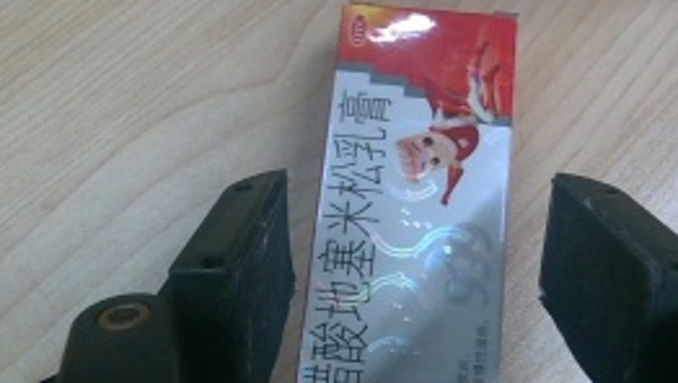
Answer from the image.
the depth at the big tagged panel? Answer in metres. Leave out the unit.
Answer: big tagged panel not found
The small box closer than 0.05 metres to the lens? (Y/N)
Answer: N
